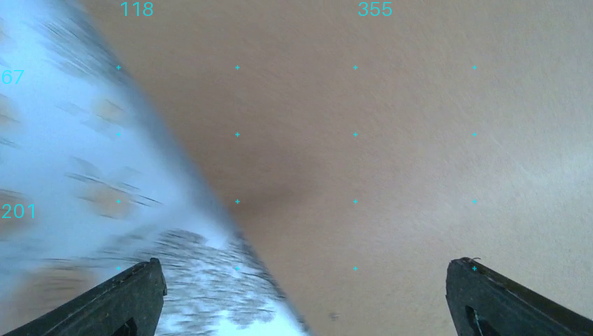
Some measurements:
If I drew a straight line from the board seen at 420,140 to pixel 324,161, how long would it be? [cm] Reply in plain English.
Approximately 9.2 centimeters.
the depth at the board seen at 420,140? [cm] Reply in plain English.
23.4 centimeters from the camera.
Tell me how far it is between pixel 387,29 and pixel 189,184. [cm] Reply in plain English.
roughly 19.5 centimeters
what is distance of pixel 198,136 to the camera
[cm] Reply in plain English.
Estimated at 15.5 centimeters.
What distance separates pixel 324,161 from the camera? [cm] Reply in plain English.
18.9 centimeters, roughly.
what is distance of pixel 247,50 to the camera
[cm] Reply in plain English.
Pixel 247,50 sits about 17.8 centimeters away.
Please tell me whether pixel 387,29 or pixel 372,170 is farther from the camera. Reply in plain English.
Pixel 387,29 is further away.
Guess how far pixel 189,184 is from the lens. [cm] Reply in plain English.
Depth: 14.9 centimeters.
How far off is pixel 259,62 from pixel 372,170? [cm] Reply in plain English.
approx 10.1 centimeters
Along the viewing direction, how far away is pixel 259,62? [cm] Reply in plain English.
Roughly 18.0 centimeters.
